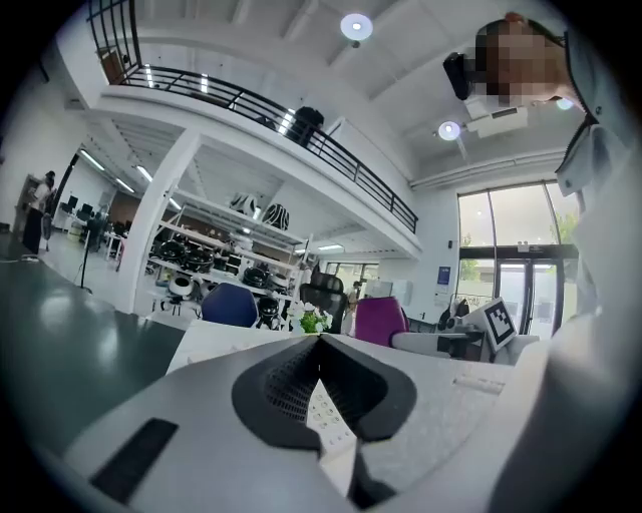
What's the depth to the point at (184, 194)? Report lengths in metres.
1.38m.
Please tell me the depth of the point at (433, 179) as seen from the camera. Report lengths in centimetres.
350cm.
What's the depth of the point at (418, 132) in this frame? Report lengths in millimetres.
3149mm.
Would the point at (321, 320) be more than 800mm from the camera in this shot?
Nope.
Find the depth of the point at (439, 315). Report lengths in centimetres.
272cm.
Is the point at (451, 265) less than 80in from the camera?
Nope.
